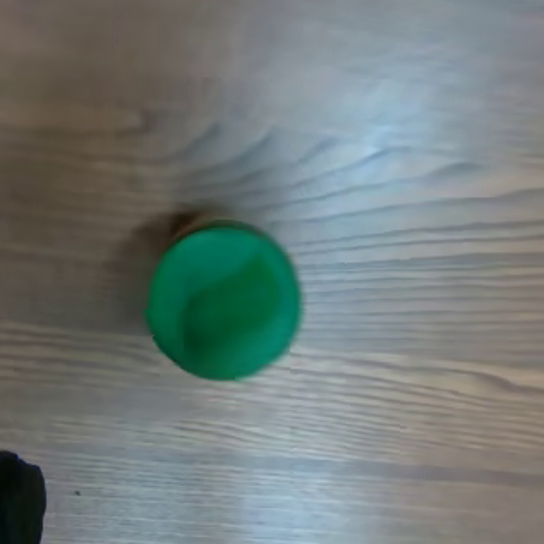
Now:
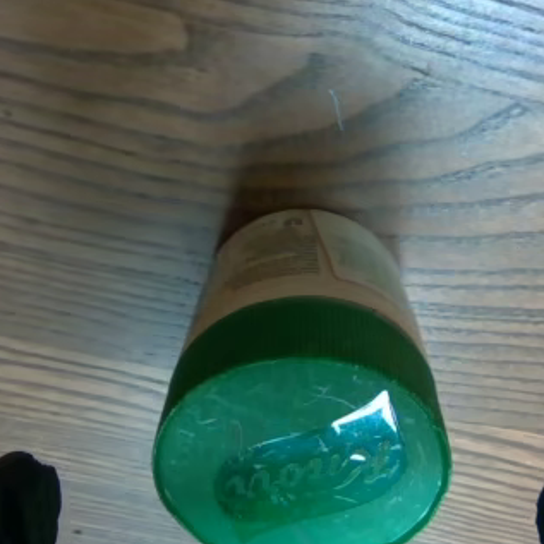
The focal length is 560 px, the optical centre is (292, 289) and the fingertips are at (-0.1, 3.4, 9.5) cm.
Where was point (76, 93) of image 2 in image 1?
[75, 155]
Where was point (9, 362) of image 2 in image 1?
[29, 344]
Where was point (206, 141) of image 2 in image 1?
[156, 176]
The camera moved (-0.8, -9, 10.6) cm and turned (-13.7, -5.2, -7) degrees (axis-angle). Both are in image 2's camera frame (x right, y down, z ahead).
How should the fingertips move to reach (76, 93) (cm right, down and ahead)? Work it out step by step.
Same point in image 1: (75, 155)
Lens distortion: small
With the camera's turn undone = (75, 155) rotated by (13.7, 5.2, 7) degrees = (141, -16)
Shift in y = -16 - 93 = -109 px
Pixels from centre = -16 - 289 = -305 px
Depth = (focal length × move down - pixels from centre × move ahead) / shift = (560 × (-9) - (-305) × 10.6) / (-109) = (-5040 - (-3233)) / (-109) = -1807 / (-109) = 16.6 cm
Right of the camera = (x - centre x) × depth / focal length = (76 - 292) × 16.6 / 560 = -6.4 cm
Down from the camera = (y - centre y) × depth / focal length = (93 - 289) × 16.6 / 560 = -5.8 cm
From the fingertips = (right, down, depth) - fingertips = (-6.4, -5.8, 16.6) - (-0.1, 3.4, 9.5) = (-6.3, -9.2, 7.1) cm
Between the fingers? no
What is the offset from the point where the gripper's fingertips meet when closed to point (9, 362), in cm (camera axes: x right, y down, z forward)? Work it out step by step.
Same point in image 1: (29, 344)
Lens distortion: small
With the camera's turn undone = (29, 344) rotated by (13.7, 5.2, 7) degrees = (90, 181)
Shift in y = 181 - 362 = -181 px
Pixels from centre = 181 - 289 = -108 px
Depth = (focal length × move down - pixels from centre × move ahead) / shift = (560 × (-9) - (-108) × 10.6) / (-181) = (-5040 - (-1144.8)) / (-181) = -3895.2 / (-181) = 21.5 cm
Right of the camera ≈ -11.0 cm
Down from the camera ≈ 2.9 cm
From the fingertips = (right, down, depth) - fingertips = (-11.0, 2.9, 21.5) - (-0.1, 3.4, 9.5) = (-10.9, -0.5, 12.0) cm
Between the fingers? no
